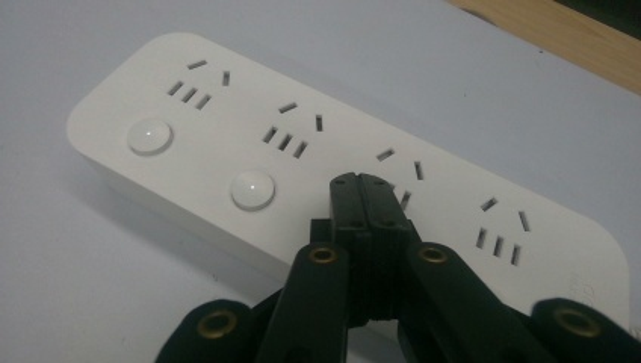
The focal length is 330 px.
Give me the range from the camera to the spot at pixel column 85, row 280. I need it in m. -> 0.122 meters.
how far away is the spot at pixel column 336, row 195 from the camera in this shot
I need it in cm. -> 8.7 centimeters.
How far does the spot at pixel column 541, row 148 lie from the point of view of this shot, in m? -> 0.177 meters.
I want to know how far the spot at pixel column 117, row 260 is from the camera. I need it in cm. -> 12.6 centimeters.
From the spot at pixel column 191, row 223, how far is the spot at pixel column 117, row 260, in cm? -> 3.7 centimeters.
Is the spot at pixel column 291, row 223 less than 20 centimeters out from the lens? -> Yes.
